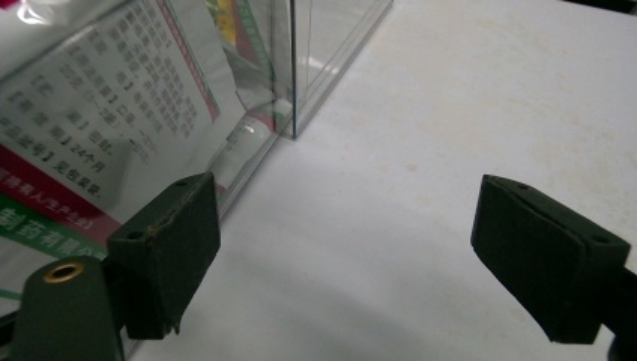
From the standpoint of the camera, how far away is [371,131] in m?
0.190

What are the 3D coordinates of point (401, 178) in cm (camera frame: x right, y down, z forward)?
(4.4, -0.1, 17.1)

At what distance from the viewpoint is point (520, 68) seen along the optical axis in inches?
9.32

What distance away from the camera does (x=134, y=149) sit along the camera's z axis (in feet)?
0.269

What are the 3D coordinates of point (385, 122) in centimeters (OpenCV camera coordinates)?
(4.0, -3.4, 19.5)

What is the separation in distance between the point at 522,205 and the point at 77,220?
103 millimetres

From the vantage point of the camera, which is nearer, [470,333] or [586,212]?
[470,333]

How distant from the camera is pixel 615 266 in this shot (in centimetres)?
6.2

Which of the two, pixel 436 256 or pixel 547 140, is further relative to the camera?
pixel 547 140

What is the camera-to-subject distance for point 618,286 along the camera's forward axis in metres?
0.062

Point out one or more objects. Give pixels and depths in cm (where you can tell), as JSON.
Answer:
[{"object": "clear box wall", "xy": [301, 68]}, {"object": "packet", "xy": [96, 127], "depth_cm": 7.0}]

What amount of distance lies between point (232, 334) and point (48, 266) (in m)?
0.077

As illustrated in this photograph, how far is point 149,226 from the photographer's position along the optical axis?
0.210 ft

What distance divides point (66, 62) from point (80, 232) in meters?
0.039

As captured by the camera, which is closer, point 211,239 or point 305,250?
point 211,239

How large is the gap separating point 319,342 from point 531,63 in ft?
0.809

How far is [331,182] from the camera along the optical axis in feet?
0.547

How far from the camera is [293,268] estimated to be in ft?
0.456
